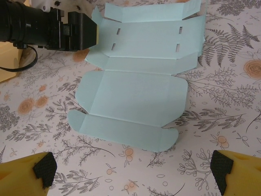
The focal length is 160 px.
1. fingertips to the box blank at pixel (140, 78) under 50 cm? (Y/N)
Y
